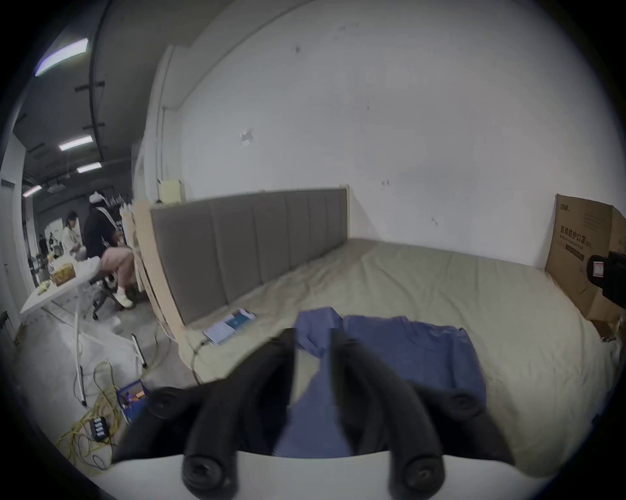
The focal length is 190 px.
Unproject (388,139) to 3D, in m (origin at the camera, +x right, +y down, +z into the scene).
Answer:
(0.476, -0.712, 0.984)

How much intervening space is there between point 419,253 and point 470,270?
31.4 centimetres

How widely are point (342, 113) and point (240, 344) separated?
143.2 cm

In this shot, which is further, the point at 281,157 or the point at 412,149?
the point at 281,157

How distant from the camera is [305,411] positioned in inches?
9.13

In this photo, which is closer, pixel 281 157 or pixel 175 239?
pixel 175 239

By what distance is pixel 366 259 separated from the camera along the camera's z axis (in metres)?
0.892

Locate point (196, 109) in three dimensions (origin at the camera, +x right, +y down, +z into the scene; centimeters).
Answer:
(-184.9, -222.8, 196.3)

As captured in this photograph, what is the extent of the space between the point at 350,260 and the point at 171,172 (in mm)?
3728

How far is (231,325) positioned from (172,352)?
1.302 m

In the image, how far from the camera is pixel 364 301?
0.555 meters

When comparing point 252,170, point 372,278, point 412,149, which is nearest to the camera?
point 372,278

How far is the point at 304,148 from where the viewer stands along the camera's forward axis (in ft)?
4.331

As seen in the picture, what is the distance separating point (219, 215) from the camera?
0.486 m

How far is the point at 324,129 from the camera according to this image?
1.182 m

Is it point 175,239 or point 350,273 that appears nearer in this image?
point 175,239

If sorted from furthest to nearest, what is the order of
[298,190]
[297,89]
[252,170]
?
1. [252,170]
2. [297,89]
3. [298,190]

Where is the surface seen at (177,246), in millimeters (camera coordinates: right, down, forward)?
(-345, -12, 390)

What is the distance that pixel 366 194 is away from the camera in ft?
3.889

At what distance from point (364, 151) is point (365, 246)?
0.643m

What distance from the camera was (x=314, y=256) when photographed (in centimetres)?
94.8

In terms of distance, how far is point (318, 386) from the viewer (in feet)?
0.921

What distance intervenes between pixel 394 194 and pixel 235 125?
1.796 m
